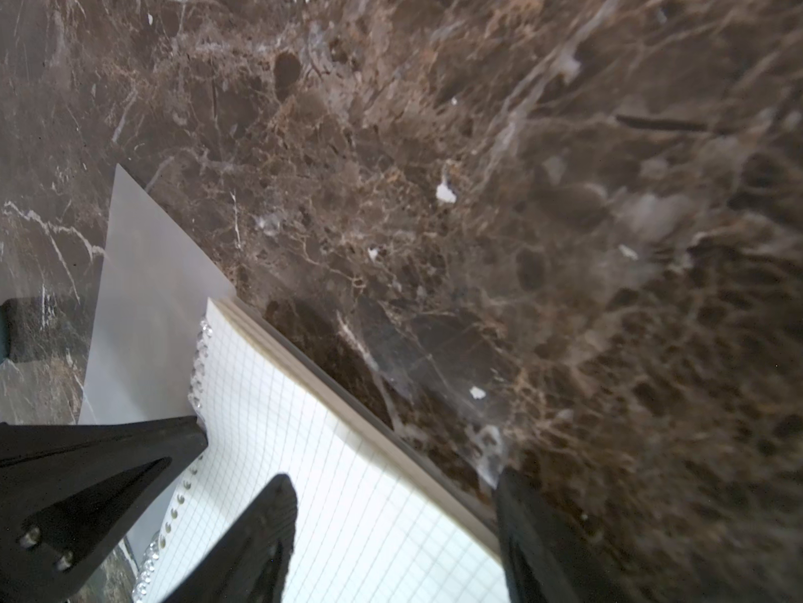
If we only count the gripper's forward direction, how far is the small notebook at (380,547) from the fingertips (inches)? 0.3in
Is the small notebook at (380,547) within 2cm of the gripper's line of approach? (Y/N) N
